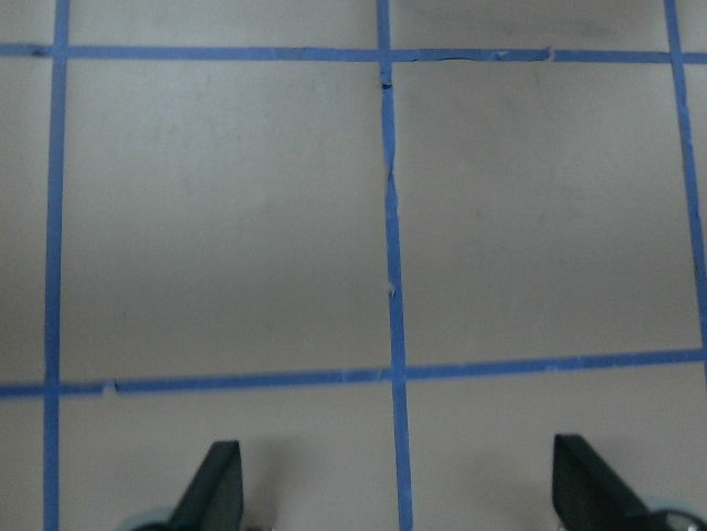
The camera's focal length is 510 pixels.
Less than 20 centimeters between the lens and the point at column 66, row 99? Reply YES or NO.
NO
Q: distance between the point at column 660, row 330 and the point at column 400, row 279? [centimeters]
20.0 centimeters
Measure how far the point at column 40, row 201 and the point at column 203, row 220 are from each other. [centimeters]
11.7 centimeters
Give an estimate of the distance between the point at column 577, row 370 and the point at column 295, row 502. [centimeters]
22.5 centimeters
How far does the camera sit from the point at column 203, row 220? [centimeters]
37.5 centimeters
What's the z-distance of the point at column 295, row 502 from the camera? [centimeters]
35.8 centimeters
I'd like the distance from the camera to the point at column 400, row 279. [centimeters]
37.8 centimeters
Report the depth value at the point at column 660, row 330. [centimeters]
38.5 centimeters
